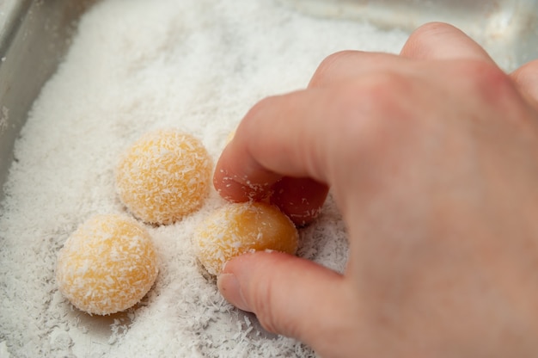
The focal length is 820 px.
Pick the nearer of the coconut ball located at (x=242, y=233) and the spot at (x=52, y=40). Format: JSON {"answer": "coconut ball located at (x=242, y=233)"}
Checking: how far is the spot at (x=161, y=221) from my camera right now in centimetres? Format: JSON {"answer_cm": 24.8}
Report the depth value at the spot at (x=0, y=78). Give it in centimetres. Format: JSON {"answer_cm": 25.9}
